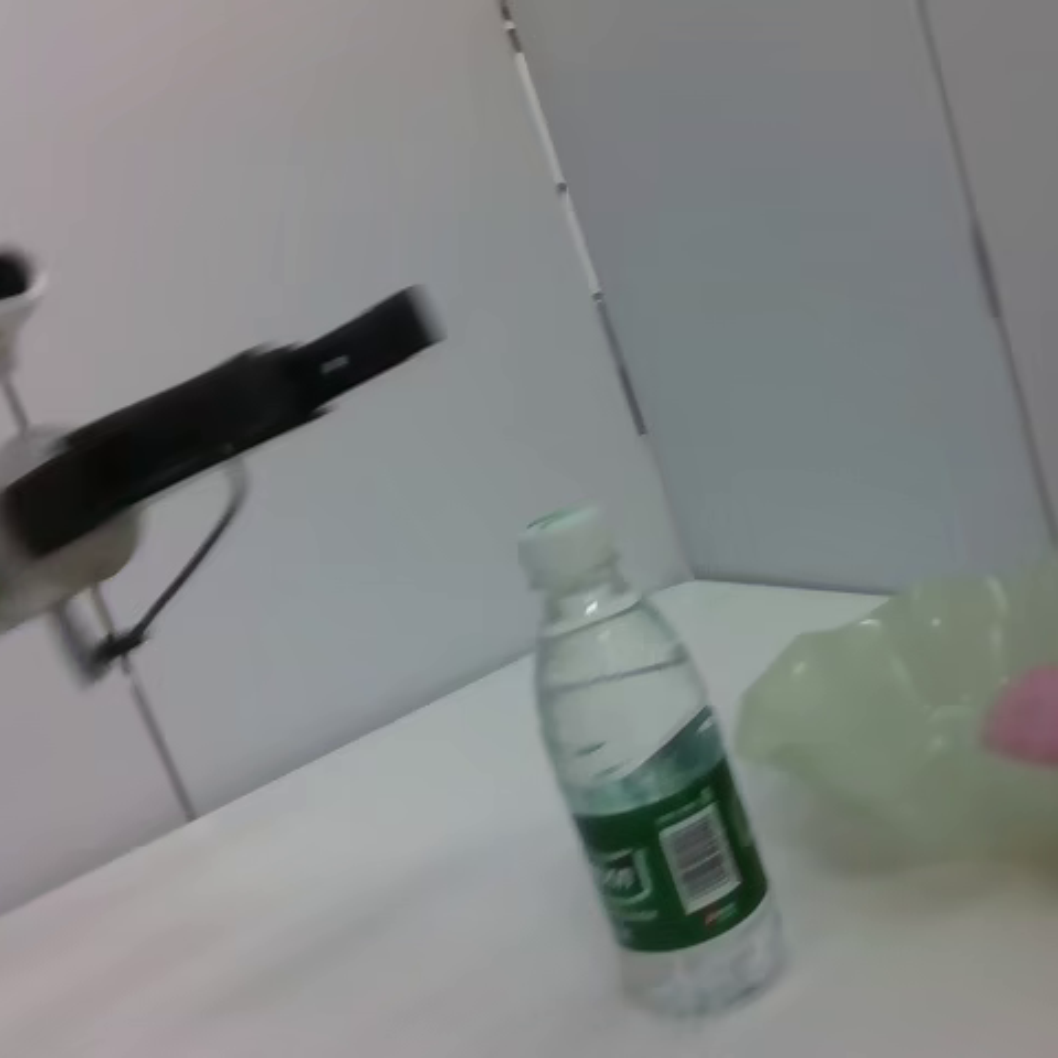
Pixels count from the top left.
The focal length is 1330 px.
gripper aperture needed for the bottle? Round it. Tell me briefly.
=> Approximately 2 inches.
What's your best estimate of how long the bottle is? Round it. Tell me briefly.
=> About 7 inches.
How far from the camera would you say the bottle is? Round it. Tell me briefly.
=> About 17 inches.
